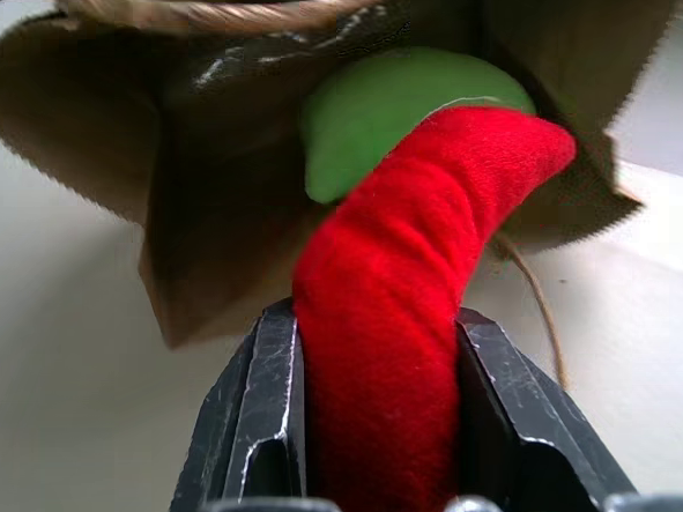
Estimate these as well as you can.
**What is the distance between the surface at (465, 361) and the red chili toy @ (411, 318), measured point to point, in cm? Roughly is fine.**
about 1 centimetre

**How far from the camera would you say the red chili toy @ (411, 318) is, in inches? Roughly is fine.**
about 3 inches

